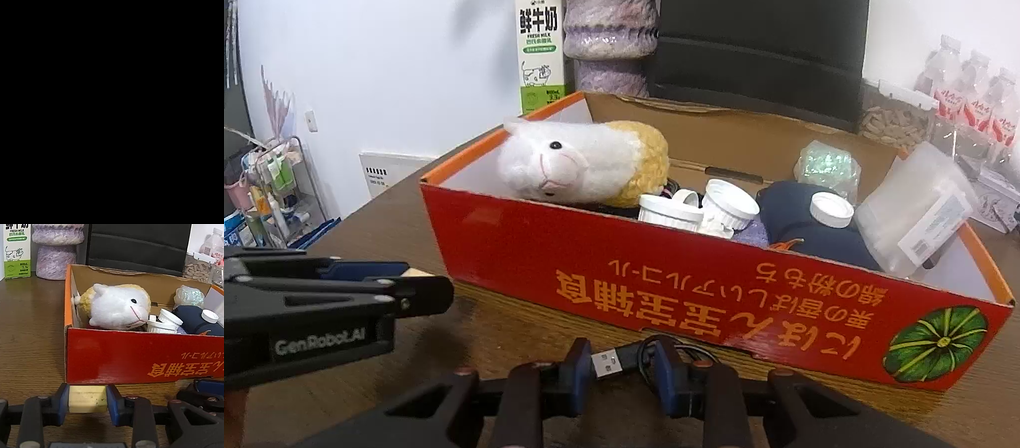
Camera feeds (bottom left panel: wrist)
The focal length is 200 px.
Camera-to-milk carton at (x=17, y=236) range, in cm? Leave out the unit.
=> 41.1
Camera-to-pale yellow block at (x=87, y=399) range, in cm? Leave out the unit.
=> 13.5
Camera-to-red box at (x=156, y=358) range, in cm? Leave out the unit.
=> 19.6
